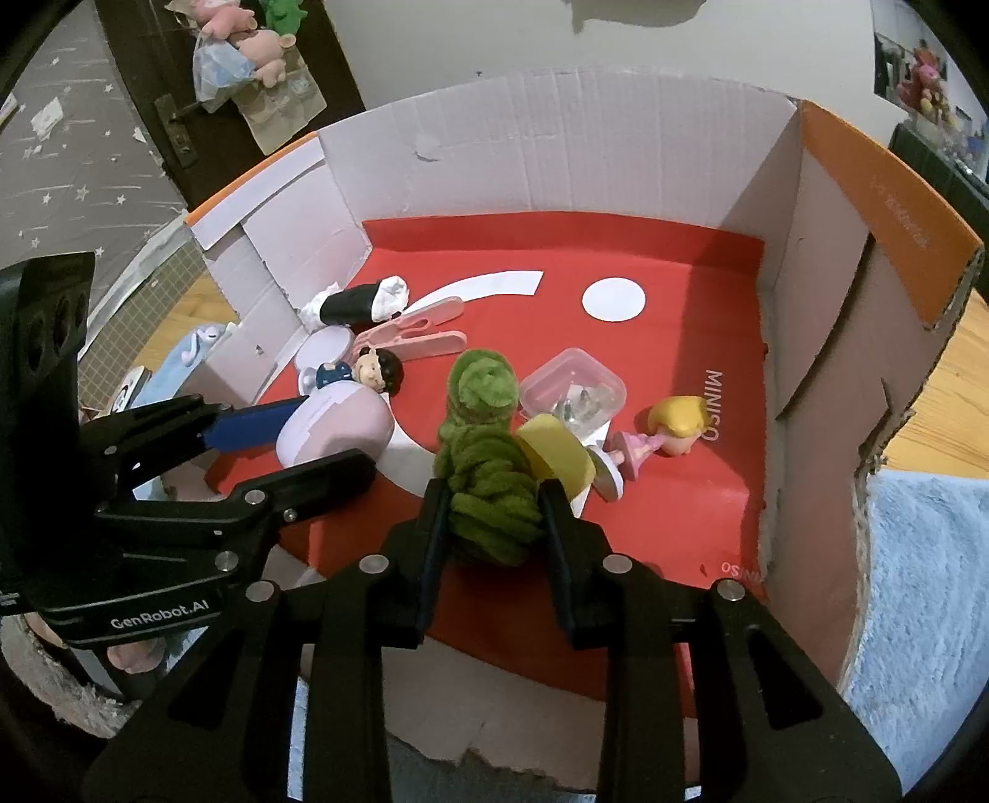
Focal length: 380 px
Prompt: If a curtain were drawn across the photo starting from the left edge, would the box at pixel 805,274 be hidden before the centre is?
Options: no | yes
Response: no

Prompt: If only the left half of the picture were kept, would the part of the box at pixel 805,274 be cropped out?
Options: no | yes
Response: yes

